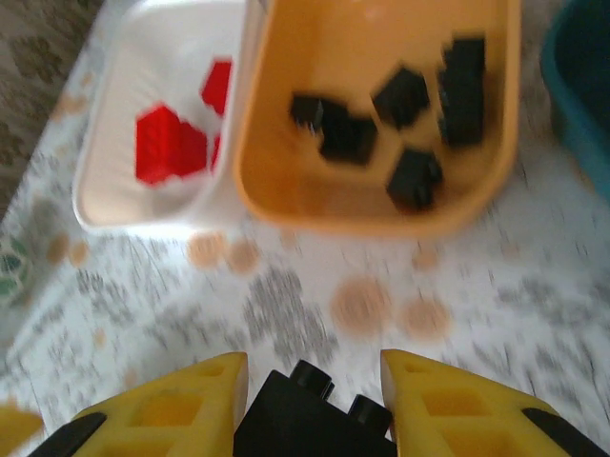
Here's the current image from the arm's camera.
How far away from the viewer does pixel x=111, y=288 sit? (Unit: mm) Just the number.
358

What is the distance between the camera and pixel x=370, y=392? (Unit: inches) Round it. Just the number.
9

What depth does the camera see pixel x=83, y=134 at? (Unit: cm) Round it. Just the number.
46

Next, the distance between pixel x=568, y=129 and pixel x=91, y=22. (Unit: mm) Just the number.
713

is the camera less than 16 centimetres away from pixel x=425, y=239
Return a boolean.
False

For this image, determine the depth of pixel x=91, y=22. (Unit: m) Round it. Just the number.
0.61

